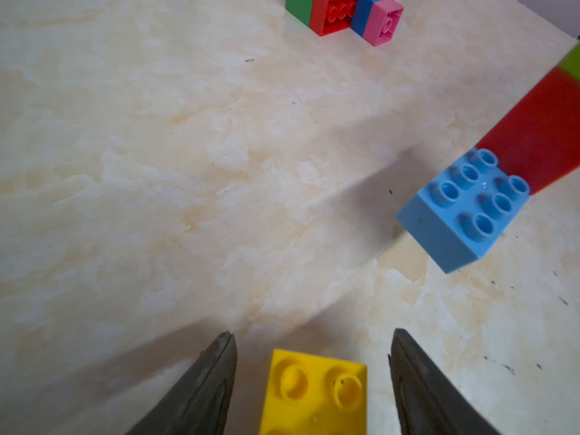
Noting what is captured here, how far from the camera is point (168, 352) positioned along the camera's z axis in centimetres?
10.8

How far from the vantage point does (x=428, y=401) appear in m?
0.070

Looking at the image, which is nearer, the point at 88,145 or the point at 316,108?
the point at 88,145

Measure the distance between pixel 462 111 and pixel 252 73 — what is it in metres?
0.199

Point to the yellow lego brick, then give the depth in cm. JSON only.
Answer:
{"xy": [314, 391], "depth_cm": 7.5}

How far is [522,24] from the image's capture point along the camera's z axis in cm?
36.2

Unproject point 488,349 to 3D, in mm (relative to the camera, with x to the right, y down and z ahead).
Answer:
(106, 66, 124)

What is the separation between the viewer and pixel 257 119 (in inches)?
6.95

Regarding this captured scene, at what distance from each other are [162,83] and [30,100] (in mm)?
72

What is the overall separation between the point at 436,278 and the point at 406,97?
0.532 feet

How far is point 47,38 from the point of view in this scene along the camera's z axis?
0.182 metres

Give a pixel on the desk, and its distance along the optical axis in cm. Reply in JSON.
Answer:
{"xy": [147, 187], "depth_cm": 14.1}

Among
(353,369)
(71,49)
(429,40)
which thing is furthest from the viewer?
(429,40)

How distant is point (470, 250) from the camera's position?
0.084 m

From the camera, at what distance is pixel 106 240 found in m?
0.126

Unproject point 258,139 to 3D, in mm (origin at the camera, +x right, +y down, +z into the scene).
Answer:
(-21, -51, 168)

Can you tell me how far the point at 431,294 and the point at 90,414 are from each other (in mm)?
159

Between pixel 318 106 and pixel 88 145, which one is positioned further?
pixel 318 106

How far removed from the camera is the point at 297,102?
0.627 ft
